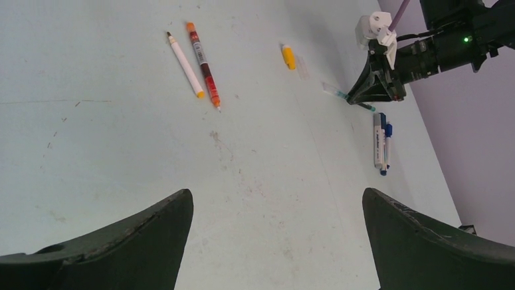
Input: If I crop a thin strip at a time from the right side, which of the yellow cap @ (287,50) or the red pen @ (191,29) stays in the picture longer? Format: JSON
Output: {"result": "the red pen"}
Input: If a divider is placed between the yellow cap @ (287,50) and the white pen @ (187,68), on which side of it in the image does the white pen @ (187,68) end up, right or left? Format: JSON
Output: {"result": "left"}
